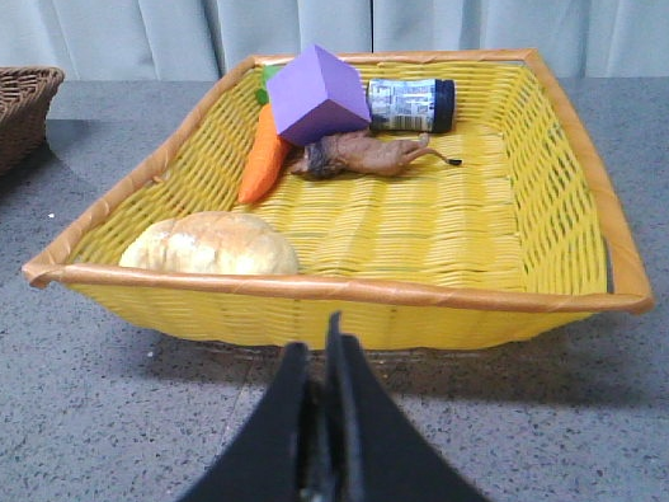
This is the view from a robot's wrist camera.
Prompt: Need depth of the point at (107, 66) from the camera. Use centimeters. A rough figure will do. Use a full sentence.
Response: Along the camera's viewing axis, the point at (107, 66) is 80 centimeters out.

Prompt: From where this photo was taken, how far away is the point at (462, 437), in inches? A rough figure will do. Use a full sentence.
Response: In camera coordinates, the point at (462, 437) has a depth of 12 inches.

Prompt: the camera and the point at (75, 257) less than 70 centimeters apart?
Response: Yes

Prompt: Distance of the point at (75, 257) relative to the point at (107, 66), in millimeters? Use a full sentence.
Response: The direct distance between the point at (107, 66) and the point at (75, 257) works out to 553 millimeters.

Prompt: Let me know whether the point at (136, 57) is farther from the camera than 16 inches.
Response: Yes

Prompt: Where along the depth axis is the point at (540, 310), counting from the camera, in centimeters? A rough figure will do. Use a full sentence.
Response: The range from the camera to the point at (540, 310) is 27 centimeters.

